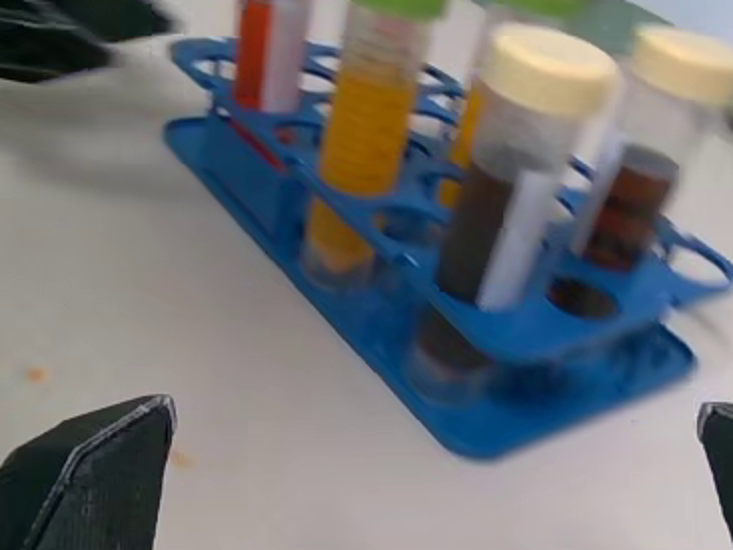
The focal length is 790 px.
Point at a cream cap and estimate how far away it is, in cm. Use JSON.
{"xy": [542, 69], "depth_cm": 19.8}
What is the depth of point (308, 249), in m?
0.301
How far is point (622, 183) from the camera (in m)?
0.258
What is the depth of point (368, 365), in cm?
28.0
